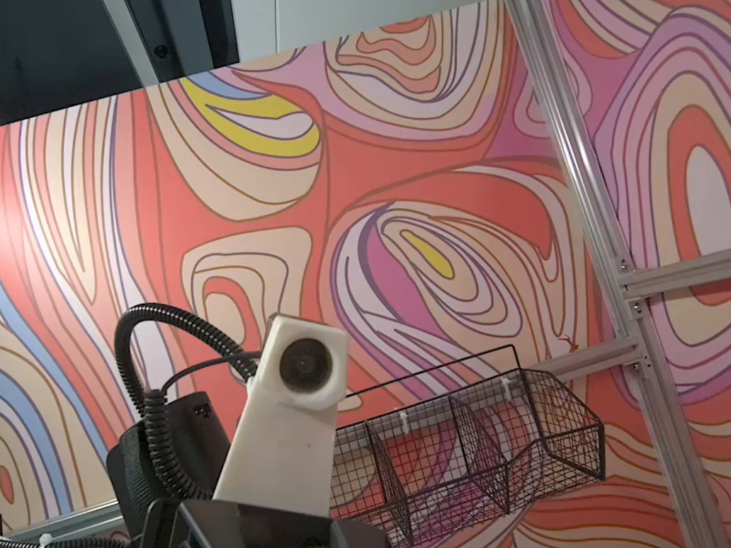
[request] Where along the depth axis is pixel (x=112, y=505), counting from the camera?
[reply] 58.8 centimeters, roughly.
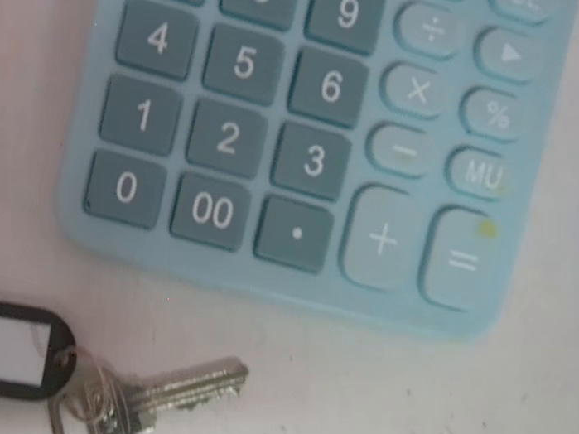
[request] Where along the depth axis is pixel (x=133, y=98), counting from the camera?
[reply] 13.2 centimeters, roughly.
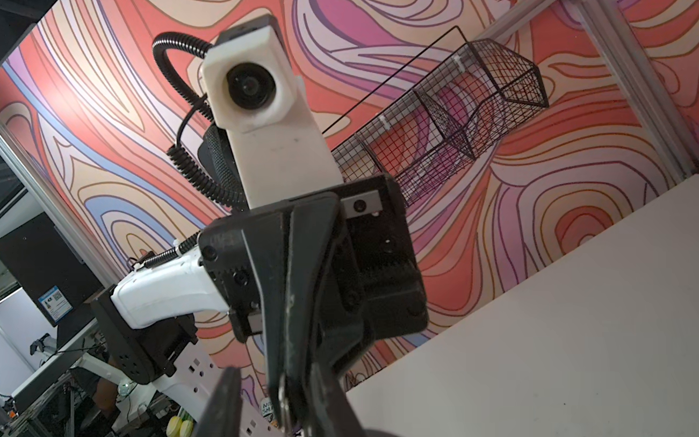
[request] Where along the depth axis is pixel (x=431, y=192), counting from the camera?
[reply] 76.6 centimeters, roughly.
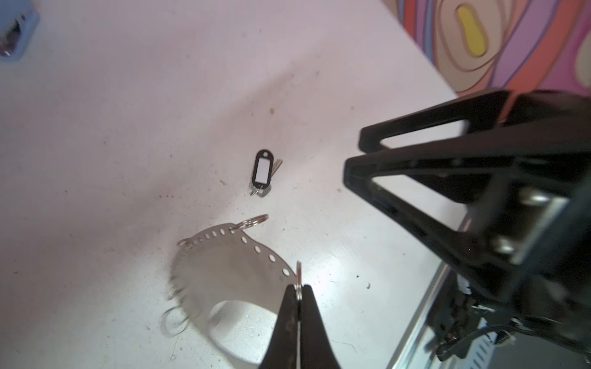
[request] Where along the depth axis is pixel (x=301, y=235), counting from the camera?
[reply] 25.7 centimeters, roughly.
